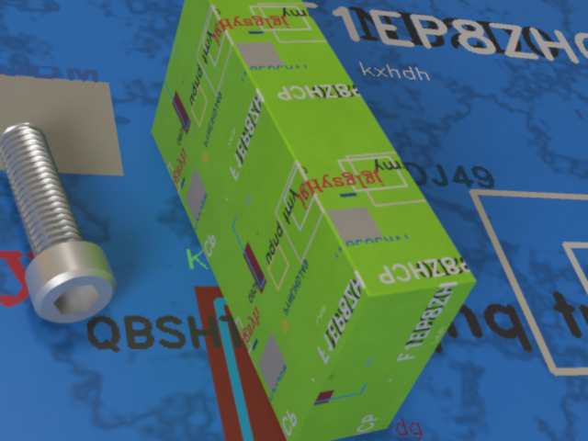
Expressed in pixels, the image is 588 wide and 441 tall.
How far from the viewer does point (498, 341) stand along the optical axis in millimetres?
465

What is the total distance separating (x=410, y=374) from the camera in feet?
1.27

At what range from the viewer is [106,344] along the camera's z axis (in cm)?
40.5

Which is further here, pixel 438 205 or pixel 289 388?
pixel 438 205

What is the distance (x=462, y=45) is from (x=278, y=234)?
279 millimetres

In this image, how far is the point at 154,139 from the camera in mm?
491

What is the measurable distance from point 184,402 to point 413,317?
96mm

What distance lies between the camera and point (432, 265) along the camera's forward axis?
353 mm

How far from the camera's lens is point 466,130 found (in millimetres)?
566

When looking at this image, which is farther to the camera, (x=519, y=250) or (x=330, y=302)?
(x=519, y=250)

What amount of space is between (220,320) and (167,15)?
0.661 feet

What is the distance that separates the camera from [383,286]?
0.34m

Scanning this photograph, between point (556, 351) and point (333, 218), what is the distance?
6.47 inches

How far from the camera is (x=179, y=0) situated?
1.885 ft

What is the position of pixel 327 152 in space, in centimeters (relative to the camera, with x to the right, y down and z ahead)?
(1.2, -2.4, 37.8)

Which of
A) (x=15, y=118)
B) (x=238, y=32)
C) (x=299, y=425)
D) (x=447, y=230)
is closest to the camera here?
(x=299, y=425)

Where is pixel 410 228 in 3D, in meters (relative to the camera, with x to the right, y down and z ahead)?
(0.039, 0.003, 0.362)

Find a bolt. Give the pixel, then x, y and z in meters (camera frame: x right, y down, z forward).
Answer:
[53, 232], at (-0.091, 0.005, 0.406)
